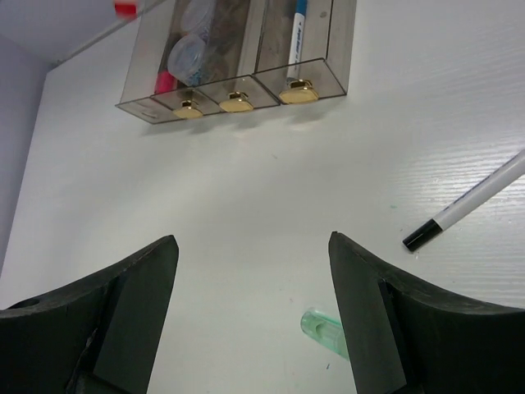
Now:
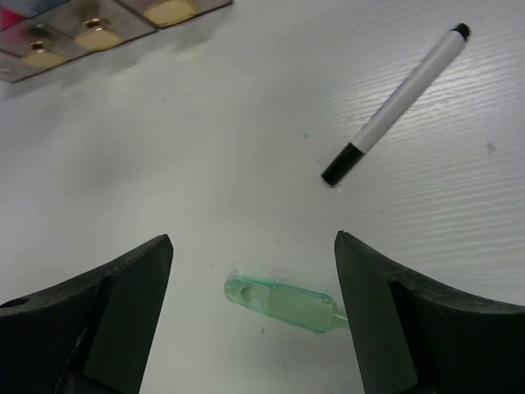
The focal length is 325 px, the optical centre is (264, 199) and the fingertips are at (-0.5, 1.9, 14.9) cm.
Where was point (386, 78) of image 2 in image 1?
[470, 172]
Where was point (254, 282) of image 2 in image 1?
[329, 321]
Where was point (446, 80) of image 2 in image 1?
[523, 183]
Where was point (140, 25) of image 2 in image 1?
[267, 99]
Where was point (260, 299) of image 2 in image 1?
[332, 337]
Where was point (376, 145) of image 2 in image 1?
[454, 225]
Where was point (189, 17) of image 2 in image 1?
[311, 101]
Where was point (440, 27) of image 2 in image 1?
out of view
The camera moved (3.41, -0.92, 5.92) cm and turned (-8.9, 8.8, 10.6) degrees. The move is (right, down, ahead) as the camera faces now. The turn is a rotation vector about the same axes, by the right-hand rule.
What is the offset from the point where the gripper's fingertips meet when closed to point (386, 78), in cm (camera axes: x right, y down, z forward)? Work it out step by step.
Match in image 1: (470, 172)
Lens distortion: small
With the camera's turn undone = (470, 172) rotated by (8.9, -8.8, -10.6) degrees = (399, 93)
Parallax in y = 93 − 78 = 15 px
Pixels from centre = 93 − 199 = -106 px
Depth = (focal length × move down − pixels from centre × move ahead) / parallax = (325 × (-0.92) − (-106) × 5.92) / 15 = (-299 − (-627.52)) / 15 = 328.52 / 15 = 21.9 cm
Right of the camera = (x − centre x) × depth / focal length = (386 − 264) × 21.9 / 325 = 8.2 cm
Down from the camera = (y − centre y) × depth / focal length = (78 − 199) × 21.9 / 325 = -8.2 cm
Offset = (right, down, depth) − fingertips = (8.2, -8.2, 21.9) − (-0.5, 1.9, 14.9) = (8.7, -10.1, 7.0) cm
Between the fingers? no
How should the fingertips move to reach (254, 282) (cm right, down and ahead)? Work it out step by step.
Match in image 1: (329, 321)
Lens distortion: small
With the camera's turn undone = (329, 321) rotated by (8.9, -8.8, -10.6) degrees = (292, 256)
Parallax in x = 292 − 254 = 38 px
Pixels from centre = 292 − 264 = 28 px
Depth = (focal length × move right − pixels from centre × move ahead) / parallax = (325 × 3.41 − 28 × 5.92) / 38 = (1108.25 − 165.76) / 38 = 942.49 / 38 = 24.8 cm
Right of the camera = (x − centre x) × depth / focal length = (254 − 264) × 24.8 / 325 = -0.8 cm
Down from the camera = (y − centre y) × depth / focal length = (282 − 199) × 24.8 / 325 = 6.3 cm
Offset = (right, down, depth) − fingertips = (-0.8, 6.3, 24.8) − (-0.5, 1.9, 14.9) = (-0.3, 4.4, 9.9) cm
Between the fingers? no
